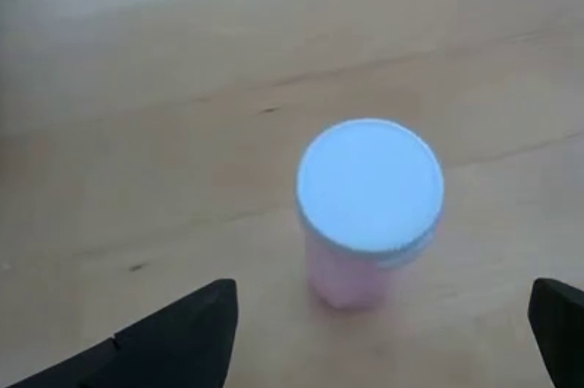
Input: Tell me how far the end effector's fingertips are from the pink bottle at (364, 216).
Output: About 33 mm.
